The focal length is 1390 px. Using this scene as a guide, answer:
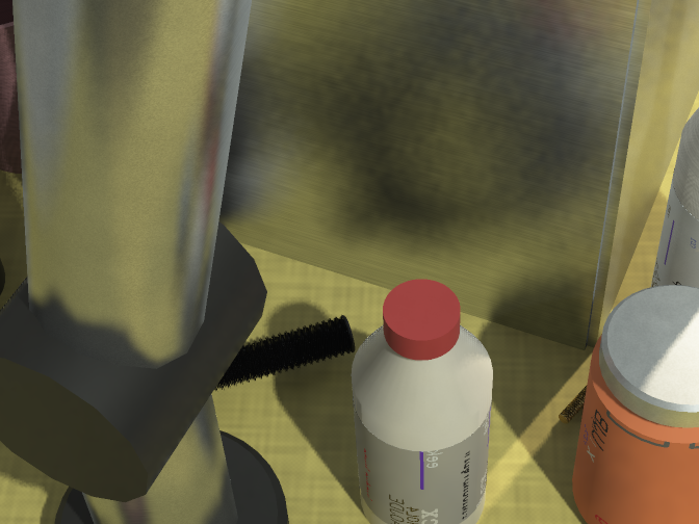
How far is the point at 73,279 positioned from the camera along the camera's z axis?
1.359 ft

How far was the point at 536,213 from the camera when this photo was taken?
630mm

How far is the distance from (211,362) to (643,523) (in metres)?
0.218

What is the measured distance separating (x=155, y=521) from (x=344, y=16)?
8.80 inches

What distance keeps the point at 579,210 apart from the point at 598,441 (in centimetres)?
10.6

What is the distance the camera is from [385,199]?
2.189 feet

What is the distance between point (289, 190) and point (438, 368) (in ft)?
0.599

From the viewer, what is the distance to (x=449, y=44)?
57.4 centimetres

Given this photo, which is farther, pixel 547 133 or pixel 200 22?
pixel 547 133

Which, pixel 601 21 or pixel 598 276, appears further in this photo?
pixel 598 276

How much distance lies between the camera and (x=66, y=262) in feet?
1.344

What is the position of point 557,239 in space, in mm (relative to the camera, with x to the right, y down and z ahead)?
(95, -10, 638)

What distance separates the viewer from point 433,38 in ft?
1.889

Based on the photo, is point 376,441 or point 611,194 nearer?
point 376,441

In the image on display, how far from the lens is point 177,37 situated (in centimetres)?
32.7

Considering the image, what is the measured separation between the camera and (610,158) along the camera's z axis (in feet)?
1.920

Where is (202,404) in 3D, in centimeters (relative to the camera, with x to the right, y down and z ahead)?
(-5.3, 5.1, 49.7)
